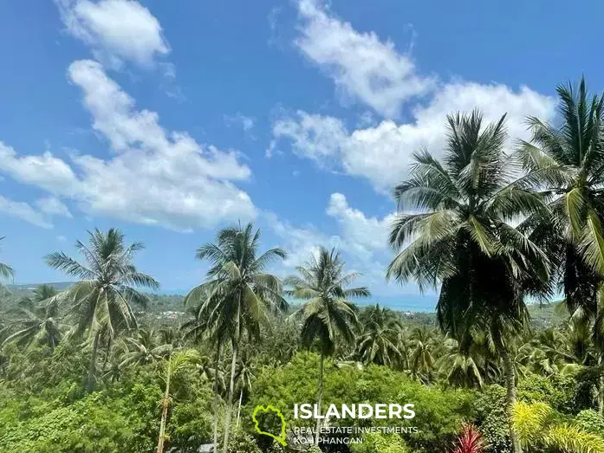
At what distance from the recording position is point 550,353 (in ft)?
88.9

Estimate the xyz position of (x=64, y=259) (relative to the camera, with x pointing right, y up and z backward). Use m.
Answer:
(-9.87, -1.38, -18.65)

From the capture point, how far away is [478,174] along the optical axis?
36.1 ft

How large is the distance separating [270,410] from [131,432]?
17.6 ft

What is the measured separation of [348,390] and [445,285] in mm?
8470

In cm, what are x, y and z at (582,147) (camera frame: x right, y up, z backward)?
(696, 195, -1006)

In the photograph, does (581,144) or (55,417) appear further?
(55,417)

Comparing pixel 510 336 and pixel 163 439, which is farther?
pixel 163 439

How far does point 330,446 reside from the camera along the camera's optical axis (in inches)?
692

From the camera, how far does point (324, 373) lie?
748 inches

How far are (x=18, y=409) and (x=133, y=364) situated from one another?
969 centimetres

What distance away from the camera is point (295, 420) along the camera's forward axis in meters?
18.0

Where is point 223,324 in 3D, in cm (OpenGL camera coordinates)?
(-301, -381, -1687)

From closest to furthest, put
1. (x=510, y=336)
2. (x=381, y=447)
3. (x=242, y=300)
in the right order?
(x=510, y=336) < (x=381, y=447) < (x=242, y=300)

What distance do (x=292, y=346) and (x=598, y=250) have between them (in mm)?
25368

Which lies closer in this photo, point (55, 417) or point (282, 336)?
point (55, 417)

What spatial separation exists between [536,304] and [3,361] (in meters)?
32.3

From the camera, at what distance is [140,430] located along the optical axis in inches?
676

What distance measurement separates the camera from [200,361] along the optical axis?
79.8 ft

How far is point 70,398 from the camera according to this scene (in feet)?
54.6

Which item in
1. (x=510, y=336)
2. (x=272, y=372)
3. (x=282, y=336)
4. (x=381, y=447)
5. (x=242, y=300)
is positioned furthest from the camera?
(x=282, y=336)

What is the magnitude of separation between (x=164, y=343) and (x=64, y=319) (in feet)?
51.0

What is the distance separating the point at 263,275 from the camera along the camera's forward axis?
1714 centimetres
